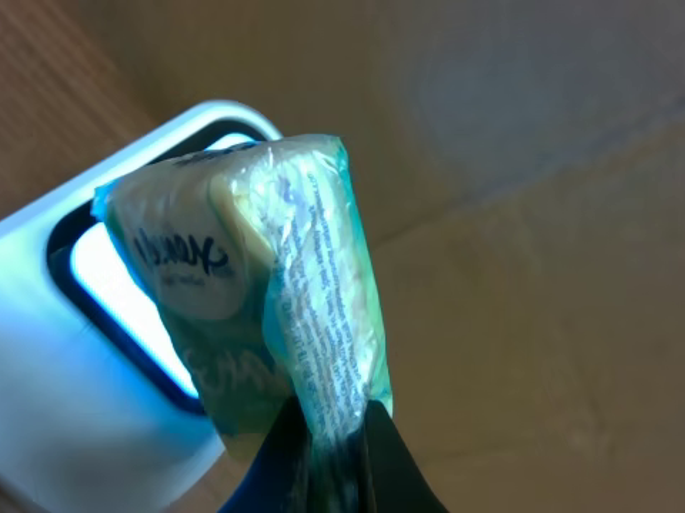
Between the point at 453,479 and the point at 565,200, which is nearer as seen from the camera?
the point at 565,200

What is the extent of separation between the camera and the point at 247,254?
0.071 m

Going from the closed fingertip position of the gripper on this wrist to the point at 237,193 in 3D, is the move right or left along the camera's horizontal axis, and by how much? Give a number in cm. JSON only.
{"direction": "left", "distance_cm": 1.6}

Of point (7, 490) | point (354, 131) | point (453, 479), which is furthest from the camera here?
point (453, 479)

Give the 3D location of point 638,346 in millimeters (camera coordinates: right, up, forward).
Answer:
(136, -42, 209)

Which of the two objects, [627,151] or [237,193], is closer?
[237,193]

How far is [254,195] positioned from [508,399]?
0.229 m

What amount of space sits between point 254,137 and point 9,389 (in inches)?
4.10

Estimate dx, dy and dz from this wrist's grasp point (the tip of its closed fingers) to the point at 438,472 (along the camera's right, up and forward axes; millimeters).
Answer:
(62, -107, 207)

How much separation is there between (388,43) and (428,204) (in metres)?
0.074

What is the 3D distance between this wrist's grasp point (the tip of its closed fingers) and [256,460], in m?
0.031

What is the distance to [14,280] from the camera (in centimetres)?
11.4

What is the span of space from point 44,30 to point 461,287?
236mm

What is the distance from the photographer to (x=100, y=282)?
0.125 meters

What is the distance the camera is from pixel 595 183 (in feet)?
0.610

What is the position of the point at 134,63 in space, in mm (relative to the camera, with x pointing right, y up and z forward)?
(-113, 106, 253)

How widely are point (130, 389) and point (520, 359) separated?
0.189 m

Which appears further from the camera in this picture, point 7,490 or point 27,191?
point 27,191

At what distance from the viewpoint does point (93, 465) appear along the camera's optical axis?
126 millimetres

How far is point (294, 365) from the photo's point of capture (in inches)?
3.01

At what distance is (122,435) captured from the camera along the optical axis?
124 mm

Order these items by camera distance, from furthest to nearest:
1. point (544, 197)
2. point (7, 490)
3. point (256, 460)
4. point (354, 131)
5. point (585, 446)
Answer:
1. point (585, 446)
2. point (354, 131)
3. point (544, 197)
4. point (7, 490)
5. point (256, 460)

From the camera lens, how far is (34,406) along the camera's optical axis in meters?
0.121

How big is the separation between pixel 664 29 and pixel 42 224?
0.203 m

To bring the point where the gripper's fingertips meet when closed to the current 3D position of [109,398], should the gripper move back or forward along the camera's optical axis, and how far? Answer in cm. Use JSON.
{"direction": "forward", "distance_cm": 2.7}

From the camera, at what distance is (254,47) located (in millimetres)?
224

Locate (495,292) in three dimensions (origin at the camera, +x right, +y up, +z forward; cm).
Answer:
(7.6, -1.8, 22.8)
